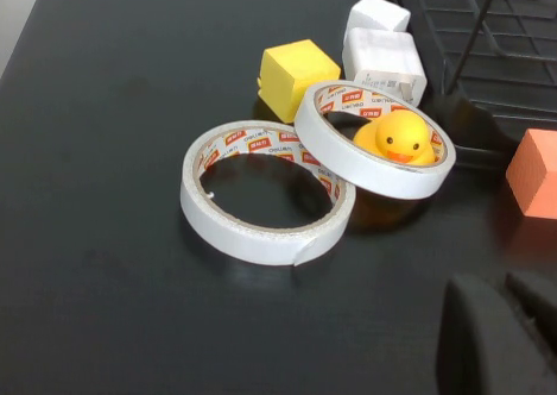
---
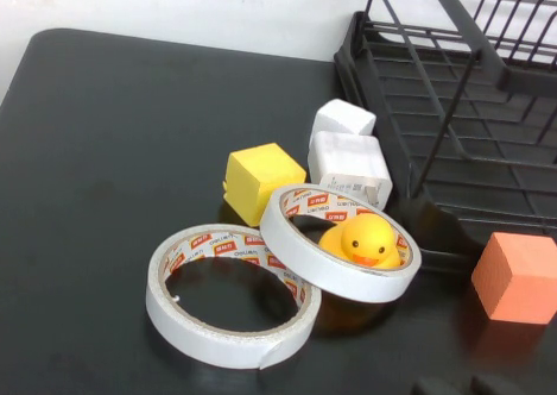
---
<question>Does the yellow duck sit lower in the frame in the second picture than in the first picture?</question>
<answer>yes</answer>
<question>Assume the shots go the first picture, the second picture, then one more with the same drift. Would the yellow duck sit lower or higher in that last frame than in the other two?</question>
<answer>lower</answer>
